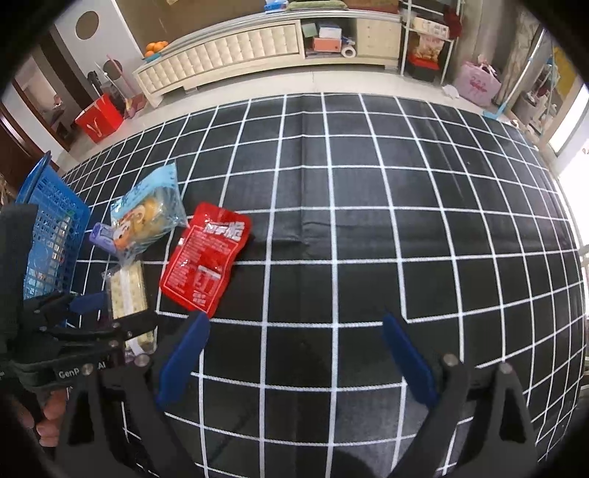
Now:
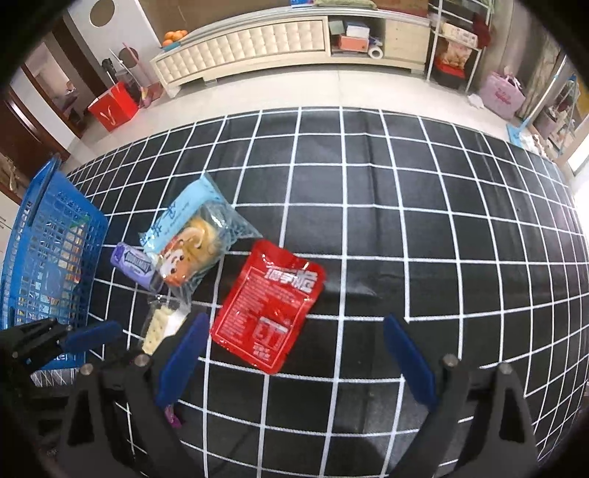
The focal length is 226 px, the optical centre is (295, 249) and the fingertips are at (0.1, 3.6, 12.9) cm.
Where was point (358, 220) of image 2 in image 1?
[287, 179]
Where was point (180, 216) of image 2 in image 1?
[140, 194]
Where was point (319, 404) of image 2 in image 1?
[250, 349]
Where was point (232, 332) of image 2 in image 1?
[177, 283]
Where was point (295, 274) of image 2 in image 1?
[228, 226]
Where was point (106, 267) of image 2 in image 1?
[87, 248]
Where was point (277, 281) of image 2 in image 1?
[213, 233]
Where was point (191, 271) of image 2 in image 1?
[140, 236]
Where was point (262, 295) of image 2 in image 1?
[200, 246]
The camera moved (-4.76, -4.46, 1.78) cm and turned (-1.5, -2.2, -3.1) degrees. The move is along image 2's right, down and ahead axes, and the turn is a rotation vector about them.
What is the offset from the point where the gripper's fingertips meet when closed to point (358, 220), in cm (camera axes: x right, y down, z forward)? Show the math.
Match in image 1: (287, 179)
Lens distortion: small
Corrected for the turn = (287, 179) rotated by (1.5, 2.2, 3.1) degrees = (300, 172)
Shift in x = 300 - 358 = -58 px
Pixels from centre = 300 - 295 = 5 px
Depth = (focal length × move right - pixels from centre × move ahead) / shift = (226 × (-4.76) - 5 × 1.78) / (-58) = (-1075.76 - 8.9) / (-58) = -1084.66 / (-58) = 18.7 cm
Right of the camera ≈ 5.4 cm
Down from the camera ≈ -2.6 cm
Offset = (right, down, depth) - fingertips = (5.4, -2.6, 18.7) - (0.1, 3.6, 12.9) = (5.3, -6.2, 5.8) cm
If I closed now, would that point be between the fingertips? no
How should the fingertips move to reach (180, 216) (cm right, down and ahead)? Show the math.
Match in image 1: (140, 194)
Lens distortion: too large to triangulate
Estimated depth ≈ 16.4 cm
Right of the camera ≈ -9.3 cm
Down from the camera ≈ -2.7 cm
Offset = (right, down, depth) - fingertips = (-9.3, -2.7, 16.4) - (0.1, 3.6, 12.9) = (-9.4, -6.3, 3.5) cm
If I closed now, would that point be between the fingertips? no
